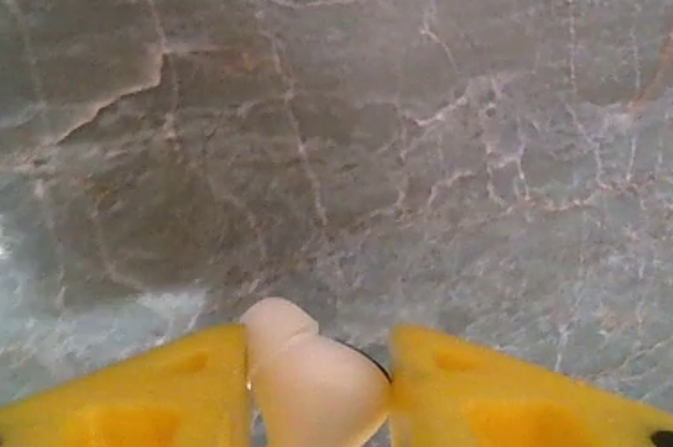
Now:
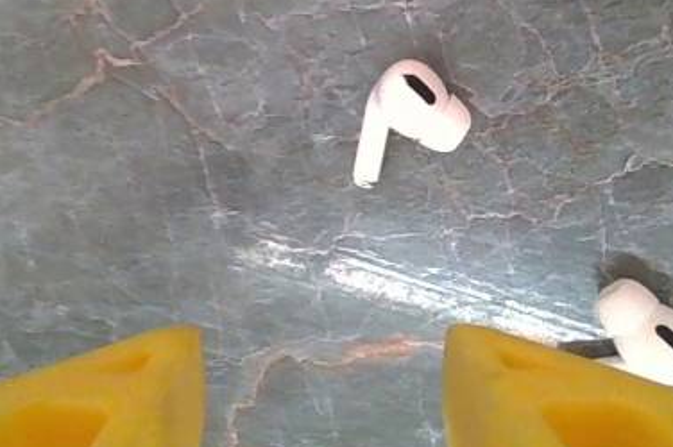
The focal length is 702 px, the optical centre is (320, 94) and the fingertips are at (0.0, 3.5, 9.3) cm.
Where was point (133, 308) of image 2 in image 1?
out of view
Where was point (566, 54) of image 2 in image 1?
[281, 232]
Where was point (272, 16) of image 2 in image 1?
out of view
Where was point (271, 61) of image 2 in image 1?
out of view
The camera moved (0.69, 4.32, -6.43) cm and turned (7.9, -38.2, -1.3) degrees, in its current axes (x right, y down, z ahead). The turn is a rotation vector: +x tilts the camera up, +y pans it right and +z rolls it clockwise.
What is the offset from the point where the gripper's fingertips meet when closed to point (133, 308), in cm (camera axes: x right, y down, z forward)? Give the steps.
Match in image 1: out of view, so can't triangulate
Depth ≈ 20.8 cm
Right of the camera = (x - centre x) * depth / focal length = (133 - 320) * 20.8 / 702 = -5.5 cm
Down from the camera = (y - centre y) * depth / focal length = (308 - 94) * 20.8 / 702 = 6.3 cm
From the fingertips = (right, down, depth) - fingertips = (-5.5, 6.3, 20.8) - (0.0, 3.5, 9.3) = (-5.5, 2.8, 11.5) cm
Between the fingers? no
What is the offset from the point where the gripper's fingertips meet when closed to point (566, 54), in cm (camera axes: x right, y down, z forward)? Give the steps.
Match in image 1: (281, 232)
Lens distortion: small
Corrected for the turn = (281, 232) rotated by (-7.9, 38.2, 1.3) degrees = (818, 389)
Shift in y = 389 - 54 = 335 px
Pixels from centre = 389 - 94 = 295 px
Depth = (focal length * move down - pixels from centre * move ahead) / shift = (702 * 4.32 - 295 * (-6.43)) / 335 = (3032.64 - (-1896.85)) / 335 = 4929.49 / 335 = 14.7 cm
Right of the camera = (x - centre x) * depth / focal length = (566 - 320) * 14.7 / 702 = 5.2 cm
Down from the camera = (y - centre y) * depth / focal length = (54 - 94) * 14.7 / 702 = -0.8 cm
From the fingertips = (right, down, depth) - fingertips = (5.2, -0.8, 14.7) - (0.0, 3.5, 9.3) = (5.2, -4.3, 5.4) cm
Between the fingers? no
